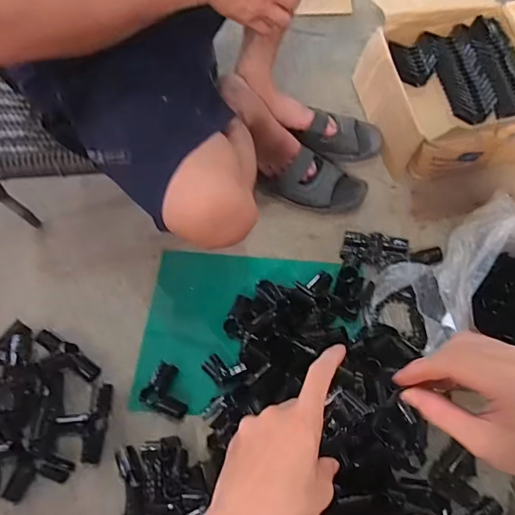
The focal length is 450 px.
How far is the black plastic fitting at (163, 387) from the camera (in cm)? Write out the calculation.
Endpoints: (147, 383), (188, 412)
Actual span ≈ 8.7 cm
Span in the image = √((188 - 147)² + (412 - 383)²) = 50 px
Distance from the camera = focal length · actual span / span in the image = 450 · 8.7 / 50 = 78.3 cm
